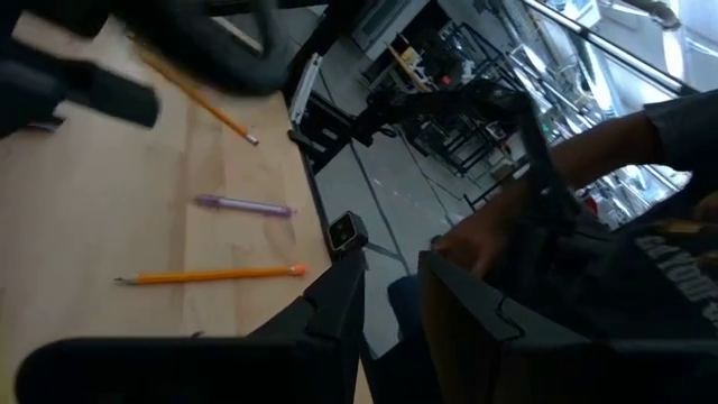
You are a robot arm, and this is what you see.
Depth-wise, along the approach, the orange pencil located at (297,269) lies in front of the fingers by 0.28 meters.
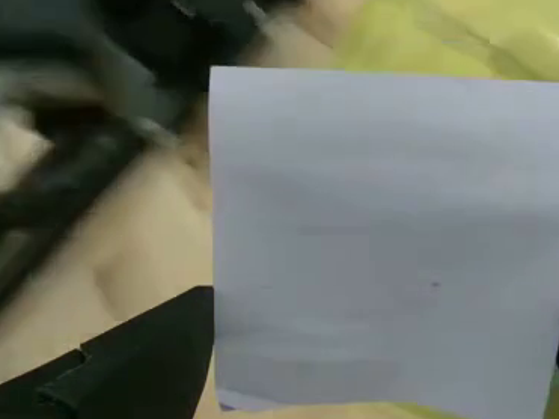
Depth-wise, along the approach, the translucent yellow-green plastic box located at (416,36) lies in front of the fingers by 0.23 meters.
